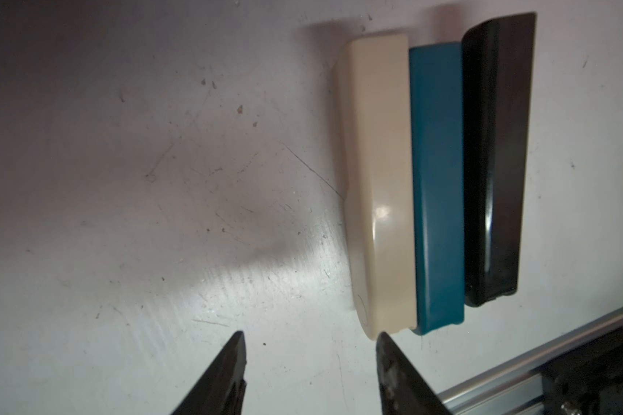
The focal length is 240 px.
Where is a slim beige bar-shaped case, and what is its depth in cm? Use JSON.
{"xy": [373, 59], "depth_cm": 9.9}
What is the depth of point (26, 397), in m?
0.132
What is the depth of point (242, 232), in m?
0.134
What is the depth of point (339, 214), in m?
0.143
